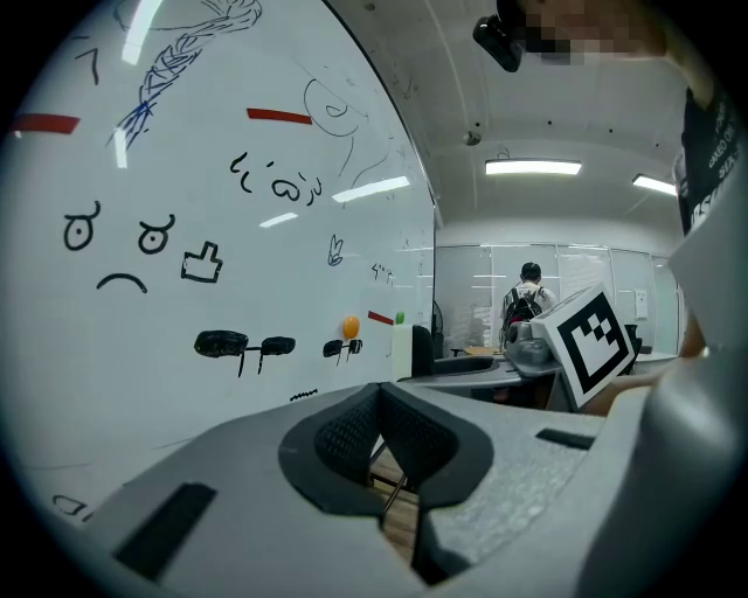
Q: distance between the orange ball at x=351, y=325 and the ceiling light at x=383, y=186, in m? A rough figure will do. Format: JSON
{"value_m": 0.27}
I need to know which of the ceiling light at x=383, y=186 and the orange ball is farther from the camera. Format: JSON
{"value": "ceiling light"}
